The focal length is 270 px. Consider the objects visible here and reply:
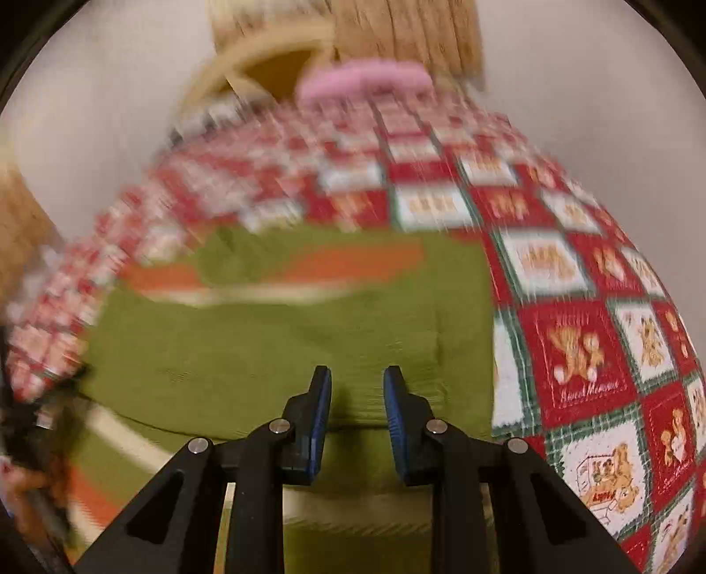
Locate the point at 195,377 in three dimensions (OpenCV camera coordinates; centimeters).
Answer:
(-11.0, 5.0, 16.1)

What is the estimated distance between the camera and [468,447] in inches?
2.62

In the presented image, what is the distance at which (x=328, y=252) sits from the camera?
0.233 metres

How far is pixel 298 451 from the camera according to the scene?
0.235 ft

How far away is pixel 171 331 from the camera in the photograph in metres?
0.192

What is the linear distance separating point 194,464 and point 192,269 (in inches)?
9.88

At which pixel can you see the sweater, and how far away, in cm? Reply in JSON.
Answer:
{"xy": [274, 335], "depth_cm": 17.5}

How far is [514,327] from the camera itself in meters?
0.164

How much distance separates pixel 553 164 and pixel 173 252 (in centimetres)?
65.2

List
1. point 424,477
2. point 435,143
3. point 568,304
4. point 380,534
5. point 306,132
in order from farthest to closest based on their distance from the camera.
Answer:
point 306,132 > point 435,143 > point 568,304 > point 380,534 > point 424,477

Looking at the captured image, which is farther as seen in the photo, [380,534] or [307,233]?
[307,233]

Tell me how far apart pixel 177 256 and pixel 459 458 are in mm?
338

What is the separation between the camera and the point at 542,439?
113mm

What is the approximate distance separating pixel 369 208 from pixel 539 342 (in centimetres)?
21.3

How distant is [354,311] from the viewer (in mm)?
175

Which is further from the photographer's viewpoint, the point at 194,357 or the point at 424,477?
the point at 194,357

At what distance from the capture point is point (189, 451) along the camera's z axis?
0.063 meters

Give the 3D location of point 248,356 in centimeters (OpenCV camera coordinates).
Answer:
(-7.0, 3.4, 16.7)
